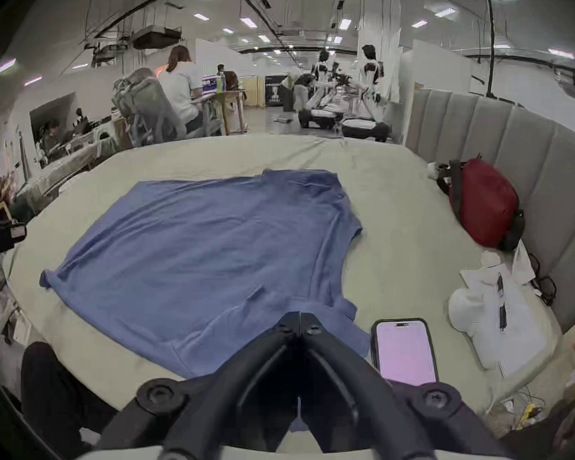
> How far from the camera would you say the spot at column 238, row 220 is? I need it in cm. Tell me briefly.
It's 39.1 centimetres away.
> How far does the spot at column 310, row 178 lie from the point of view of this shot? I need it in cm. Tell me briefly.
It's roughly 47.4 centimetres from the lens.
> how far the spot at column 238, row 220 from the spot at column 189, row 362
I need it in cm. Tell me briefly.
About 27.1 centimetres, straight-line.
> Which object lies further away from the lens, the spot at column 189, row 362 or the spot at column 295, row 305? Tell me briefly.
The spot at column 295, row 305 is the more distant one.
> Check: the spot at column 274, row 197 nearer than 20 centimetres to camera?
nope
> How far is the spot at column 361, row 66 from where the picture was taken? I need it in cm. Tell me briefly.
Depth: 201.3 centimetres.
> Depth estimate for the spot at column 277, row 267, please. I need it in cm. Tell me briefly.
29.9 centimetres.
